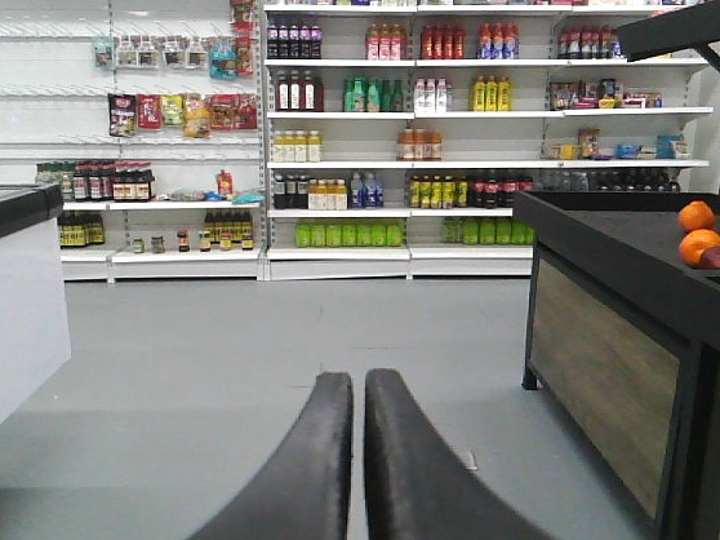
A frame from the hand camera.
- How far off is the spot at pixel (177, 290) from whoever took this picture?
[A] 3.71 m [B] 7.32 m [C] 1.88 m
- A
- The spot at pixel (512, 438) and the spot at pixel (426, 424): distance?
[A] 4.19 m [B] 2.10 m
- B
- Camera distance of the spot at pixel (512, 438)?
[A] 2.07 m [B] 1.25 m
- A
